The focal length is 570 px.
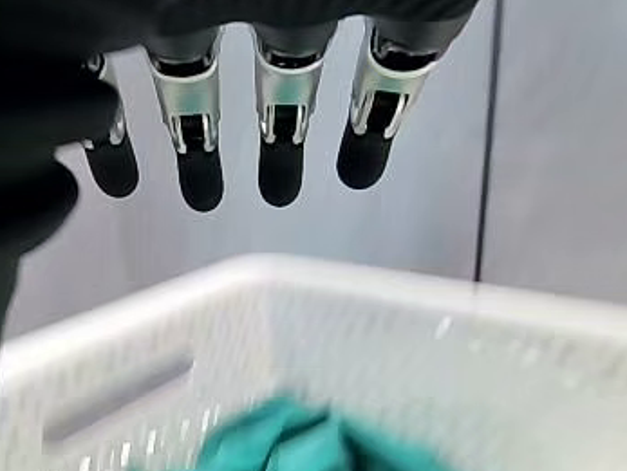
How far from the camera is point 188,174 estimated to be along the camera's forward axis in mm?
174

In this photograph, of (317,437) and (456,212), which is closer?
(317,437)

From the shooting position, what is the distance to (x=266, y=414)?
364mm

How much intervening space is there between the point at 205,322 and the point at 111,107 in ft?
0.97

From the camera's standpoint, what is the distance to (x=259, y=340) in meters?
0.39

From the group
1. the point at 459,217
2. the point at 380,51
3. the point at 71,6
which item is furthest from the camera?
the point at 459,217

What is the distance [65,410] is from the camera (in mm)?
277

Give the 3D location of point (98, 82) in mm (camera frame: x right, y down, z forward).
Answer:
(-25, -18, 67)

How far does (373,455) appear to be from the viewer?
1.092ft

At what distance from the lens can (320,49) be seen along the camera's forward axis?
13.5cm

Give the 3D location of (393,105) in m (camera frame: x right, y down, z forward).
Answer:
(0.019, -0.031, 0.152)

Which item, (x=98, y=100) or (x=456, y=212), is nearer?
(x=98, y=100)

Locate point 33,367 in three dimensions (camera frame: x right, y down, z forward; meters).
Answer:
(-0.142, 0.065, 0.267)

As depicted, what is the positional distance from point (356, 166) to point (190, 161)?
47 millimetres

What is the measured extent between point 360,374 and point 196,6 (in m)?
0.32

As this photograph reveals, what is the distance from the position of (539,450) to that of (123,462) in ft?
0.79

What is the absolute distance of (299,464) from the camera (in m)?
0.30

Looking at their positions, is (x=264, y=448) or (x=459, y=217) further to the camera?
(x=459, y=217)

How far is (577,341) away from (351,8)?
0.887 feet

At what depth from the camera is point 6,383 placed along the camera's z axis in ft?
0.85

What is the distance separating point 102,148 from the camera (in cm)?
15.5

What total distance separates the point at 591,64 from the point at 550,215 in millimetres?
116

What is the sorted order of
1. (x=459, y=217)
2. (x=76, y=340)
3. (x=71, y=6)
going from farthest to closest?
(x=459, y=217)
(x=76, y=340)
(x=71, y=6)
